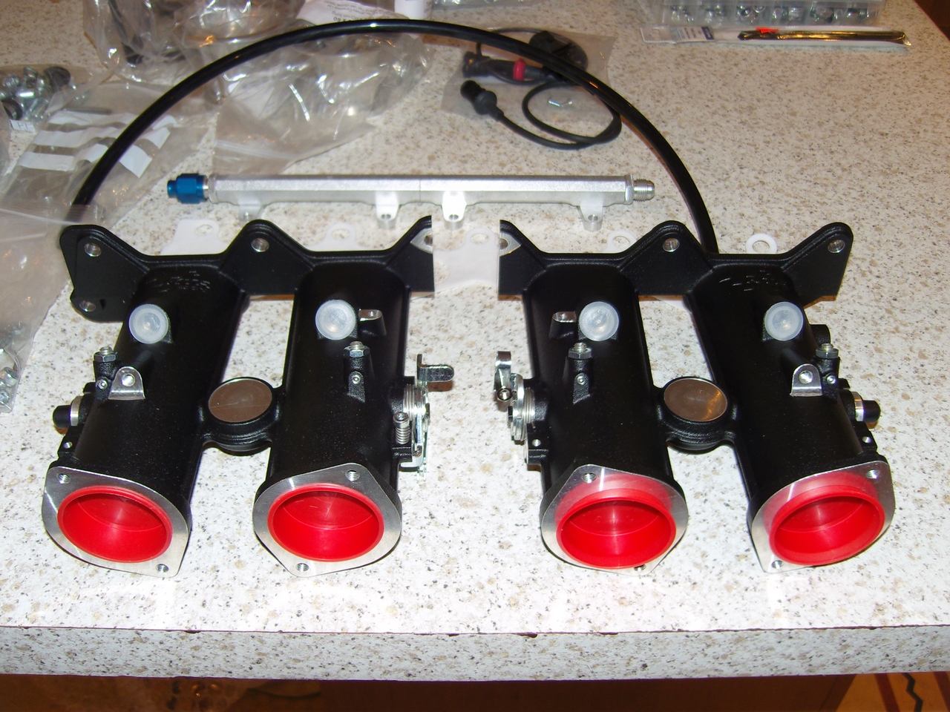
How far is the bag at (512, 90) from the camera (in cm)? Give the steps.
Edge pixels: (443, 91), (610, 111)
Actual size ≈ 13.5 cm
Size in the image = √((610 - 443)² + (111 - 91)²) = 168 px
Focal length ≈ 930 px
Distance = focal length · actual size / size in the image = 930 · 13.5 / 168 = 74.7 cm
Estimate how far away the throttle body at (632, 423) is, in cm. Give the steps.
Edge pixels: (495, 400), (874, 402)
Actual size ≈ 18.4 cm
Size in the image = √((874 - 495)² + (402 - 400)²) = 379 px
Distance = focal length · actual size / size in the image = 930 · 18.4 / 379 = 45.2 cm
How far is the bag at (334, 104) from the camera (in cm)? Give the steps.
Edge pixels: (214, 149), (429, 52)
Actual size ≈ 17.6 cm
Size in the image = √((429 - 214)² + (149 - 52)²) = 236 px
Distance = focal length · actual size / size in the image = 930 · 17.6 / 236 = 69.4 cm
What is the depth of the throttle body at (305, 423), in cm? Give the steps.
Edge pixels: (52, 413), (429, 413)
Actual size ≈ 18.4 cm
Size in the image = 429 - 52 = 377 px
Distance = focal length · actual size / size in the image = 930 · 18.4 / 377 = 45.4 cm
